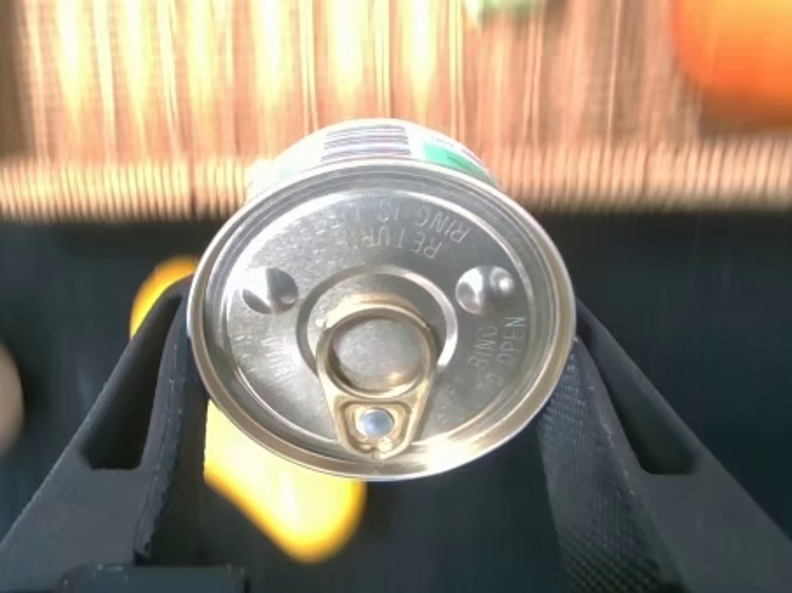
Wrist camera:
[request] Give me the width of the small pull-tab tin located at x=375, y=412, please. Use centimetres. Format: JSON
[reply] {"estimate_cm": 2.2}
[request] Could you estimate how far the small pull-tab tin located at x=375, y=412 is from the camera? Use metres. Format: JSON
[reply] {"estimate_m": 0.109}
